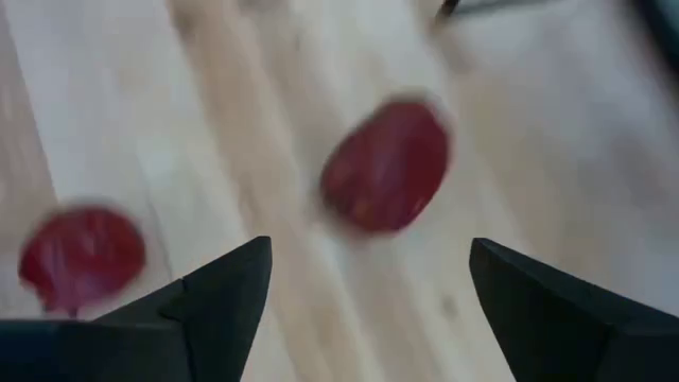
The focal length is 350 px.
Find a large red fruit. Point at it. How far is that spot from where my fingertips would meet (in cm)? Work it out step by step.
Where the fingertips would meet: at (375, 253), depth ~ 10.9 cm
Large red fruit: at (387, 163), depth ~ 17.2 cm
Forward = object depth - fingertip depth = 17.2 - 10.9 = 6.3 cm
Right of the fingertips ~ 1.2 cm
Down from the fingertips ~ -3.3 cm
Distance = sqrt(forward**2 + right**2 + down**2) = sqrt(6.3**2 + 1.2**2 + (-3.3)**2) = 7.2 cm
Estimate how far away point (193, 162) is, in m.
0.205
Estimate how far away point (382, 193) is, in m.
0.170
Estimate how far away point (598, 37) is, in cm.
30.6
